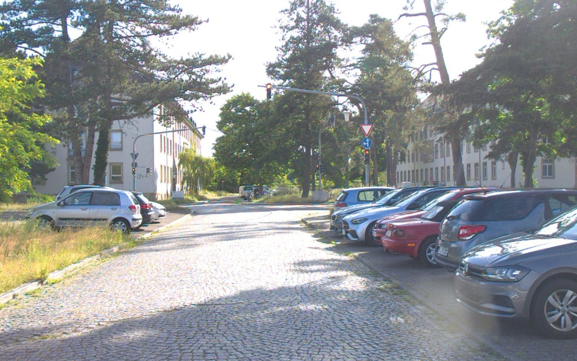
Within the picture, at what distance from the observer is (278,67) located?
6597 cm

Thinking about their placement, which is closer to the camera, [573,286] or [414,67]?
[573,286]

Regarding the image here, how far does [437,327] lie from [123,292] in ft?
15.5

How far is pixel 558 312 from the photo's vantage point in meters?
6.62

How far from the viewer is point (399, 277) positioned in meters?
11.1

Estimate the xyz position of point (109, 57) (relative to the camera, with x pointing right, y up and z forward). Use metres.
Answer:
(-10.76, 7.03, 37.77)

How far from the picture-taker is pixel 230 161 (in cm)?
7807

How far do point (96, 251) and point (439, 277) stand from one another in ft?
26.9

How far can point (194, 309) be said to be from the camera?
804 centimetres

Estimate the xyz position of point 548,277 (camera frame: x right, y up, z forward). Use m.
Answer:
(2.69, -0.96, 6.59)

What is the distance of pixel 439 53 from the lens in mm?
40678

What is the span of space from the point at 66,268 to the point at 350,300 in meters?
6.57

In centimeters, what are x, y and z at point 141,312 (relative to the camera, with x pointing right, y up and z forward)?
(-184, -157, 785)

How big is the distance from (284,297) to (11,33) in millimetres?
32561

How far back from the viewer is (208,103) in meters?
42.9

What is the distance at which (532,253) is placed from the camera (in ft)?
22.1

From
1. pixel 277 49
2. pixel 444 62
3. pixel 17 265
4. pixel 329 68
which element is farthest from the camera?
pixel 277 49

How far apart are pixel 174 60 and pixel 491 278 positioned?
38.3 m

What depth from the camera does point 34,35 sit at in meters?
37.0

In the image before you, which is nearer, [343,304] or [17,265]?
[343,304]

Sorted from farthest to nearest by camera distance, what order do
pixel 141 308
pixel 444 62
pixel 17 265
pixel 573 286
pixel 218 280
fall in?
pixel 444 62 > pixel 17 265 > pixel 218 280 > pixel 141 308 > pixel 573 286

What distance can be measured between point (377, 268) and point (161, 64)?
3558 centimetres
